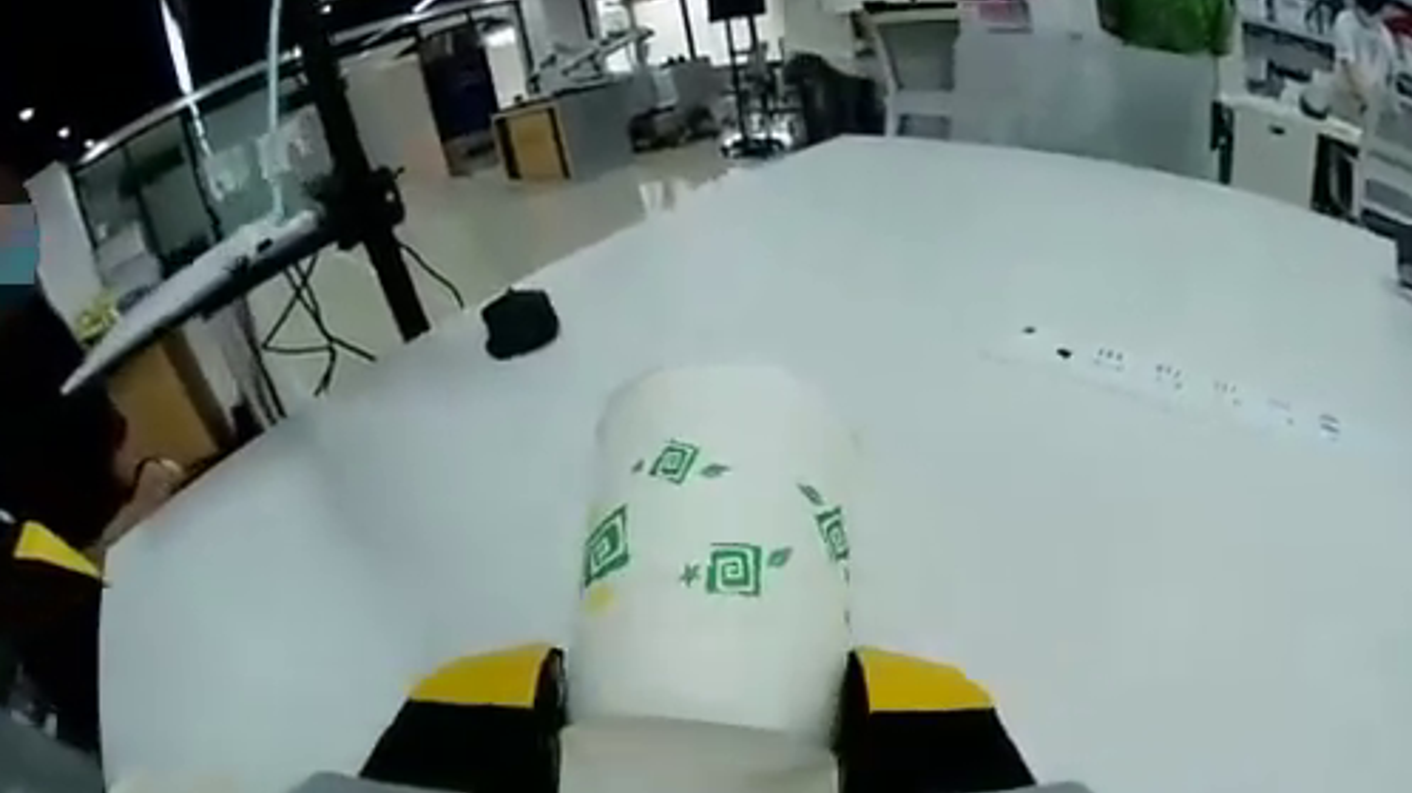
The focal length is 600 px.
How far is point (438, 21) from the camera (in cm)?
502.7
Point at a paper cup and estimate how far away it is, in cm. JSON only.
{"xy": [714, 558], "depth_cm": 9.5}
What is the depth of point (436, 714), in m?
0.074
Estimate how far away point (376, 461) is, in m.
0.368
